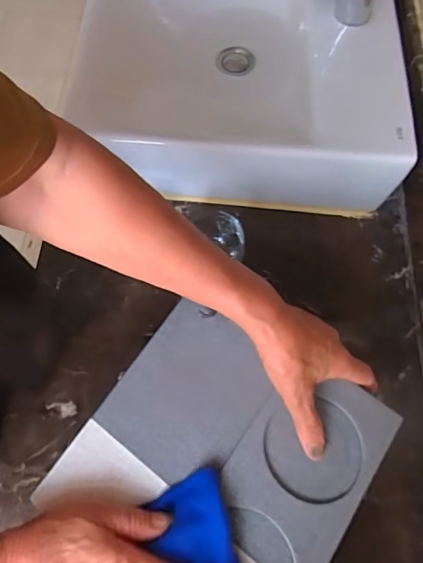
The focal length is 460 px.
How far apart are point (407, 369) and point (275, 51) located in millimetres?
444

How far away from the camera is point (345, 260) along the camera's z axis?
1.967ft

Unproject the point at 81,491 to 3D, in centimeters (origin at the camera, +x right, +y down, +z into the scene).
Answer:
(-11.1, 17.0, 40.6)

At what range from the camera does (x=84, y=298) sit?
0.588 meters

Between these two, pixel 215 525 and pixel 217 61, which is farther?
pixel 217 61

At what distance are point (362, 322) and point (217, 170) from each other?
0.253 metres

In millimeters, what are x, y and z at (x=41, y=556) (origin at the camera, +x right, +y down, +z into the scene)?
(-124, 192, 352)

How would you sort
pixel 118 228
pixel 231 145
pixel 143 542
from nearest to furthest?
pixel 118 228 < pixel 143 542 < pixel 231 145

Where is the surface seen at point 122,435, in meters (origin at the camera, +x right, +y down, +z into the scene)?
(-0.081, 0.130, 0.421)

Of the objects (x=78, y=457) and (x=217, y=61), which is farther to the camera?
(x=217, y=61)

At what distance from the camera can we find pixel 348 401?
430mm

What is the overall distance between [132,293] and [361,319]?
281 mm

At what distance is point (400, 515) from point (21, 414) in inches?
16.40

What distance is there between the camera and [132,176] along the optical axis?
1.067ft

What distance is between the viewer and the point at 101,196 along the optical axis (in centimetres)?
31.4

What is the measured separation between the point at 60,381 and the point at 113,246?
0.918ft

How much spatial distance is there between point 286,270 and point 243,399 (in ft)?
0.730

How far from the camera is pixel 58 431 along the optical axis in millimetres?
535

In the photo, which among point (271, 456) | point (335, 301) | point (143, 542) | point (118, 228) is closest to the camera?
point (118, 228)

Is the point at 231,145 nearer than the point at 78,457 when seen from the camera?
No

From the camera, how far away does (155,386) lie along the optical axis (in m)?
0.436

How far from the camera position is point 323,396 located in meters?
0.434

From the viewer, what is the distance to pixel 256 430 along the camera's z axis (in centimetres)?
42.3
